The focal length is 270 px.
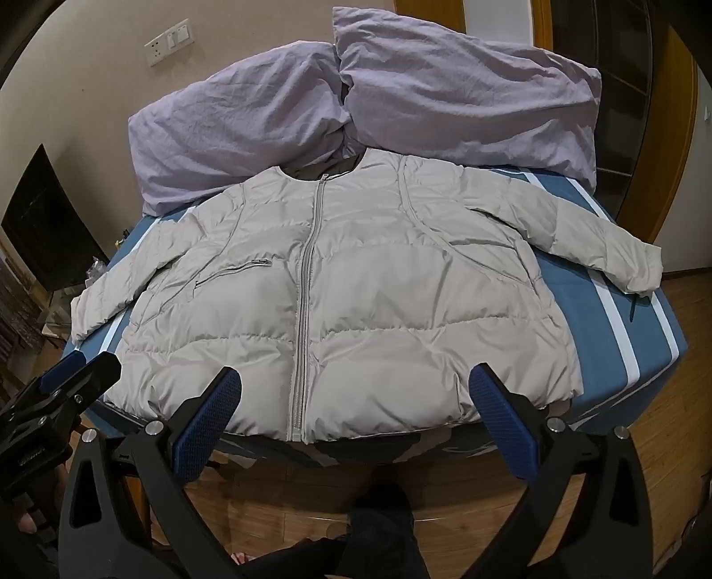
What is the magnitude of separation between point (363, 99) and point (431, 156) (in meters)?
0.185

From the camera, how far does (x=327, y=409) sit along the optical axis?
207mm

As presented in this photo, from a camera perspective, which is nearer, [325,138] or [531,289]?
[531,289]

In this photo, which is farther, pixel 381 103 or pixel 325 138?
pixel 325 138

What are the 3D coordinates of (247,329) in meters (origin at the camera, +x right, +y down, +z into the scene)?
(-0.107, 0.038, 0.260)

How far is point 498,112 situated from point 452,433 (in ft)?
1.866

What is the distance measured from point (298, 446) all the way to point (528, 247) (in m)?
0.356

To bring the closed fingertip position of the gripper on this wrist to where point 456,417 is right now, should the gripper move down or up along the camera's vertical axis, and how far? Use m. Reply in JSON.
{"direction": "down", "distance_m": 0.062}

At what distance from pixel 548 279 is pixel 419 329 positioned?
203mm

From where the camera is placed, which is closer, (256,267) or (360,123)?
(256,267)

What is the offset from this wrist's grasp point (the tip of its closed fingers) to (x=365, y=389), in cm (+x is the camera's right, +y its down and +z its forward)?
(0.8, 4.1, 7.8)

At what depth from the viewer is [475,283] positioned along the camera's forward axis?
26.6cm

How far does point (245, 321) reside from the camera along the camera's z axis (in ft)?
0.866

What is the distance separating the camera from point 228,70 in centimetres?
43.1

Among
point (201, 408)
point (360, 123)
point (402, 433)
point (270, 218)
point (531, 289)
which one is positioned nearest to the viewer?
point (201, 408)

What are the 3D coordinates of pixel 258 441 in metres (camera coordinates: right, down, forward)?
(-0.091, 0.144, 0.224)

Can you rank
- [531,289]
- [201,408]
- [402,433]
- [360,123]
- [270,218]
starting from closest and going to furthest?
1. [201,408]
2. [402,433]
3. [531,289]
4. [270,218]
5. [360,123]

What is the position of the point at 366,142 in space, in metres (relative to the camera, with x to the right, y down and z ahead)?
(0.027, -0.322, 0.532)

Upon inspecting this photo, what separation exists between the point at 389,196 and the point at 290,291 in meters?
0.237

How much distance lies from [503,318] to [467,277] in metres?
0.058

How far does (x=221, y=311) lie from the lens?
0.904 ft

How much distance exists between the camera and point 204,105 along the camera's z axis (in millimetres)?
457

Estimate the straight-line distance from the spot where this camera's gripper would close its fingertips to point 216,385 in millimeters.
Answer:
66

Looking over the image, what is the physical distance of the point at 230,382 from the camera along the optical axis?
9.9 cm

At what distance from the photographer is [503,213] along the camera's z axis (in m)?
0.334

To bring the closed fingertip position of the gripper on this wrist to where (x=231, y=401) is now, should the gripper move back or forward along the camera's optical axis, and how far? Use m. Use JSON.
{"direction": "back", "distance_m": 0.031}

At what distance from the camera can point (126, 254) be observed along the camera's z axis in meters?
0.521
